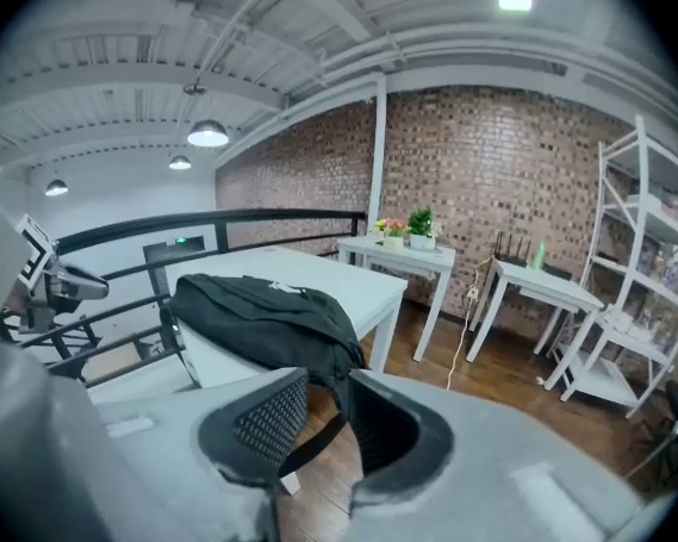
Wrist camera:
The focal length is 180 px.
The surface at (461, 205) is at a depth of 1.46 m.
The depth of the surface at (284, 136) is 2.58 m.
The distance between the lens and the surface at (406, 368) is 1.15 m.
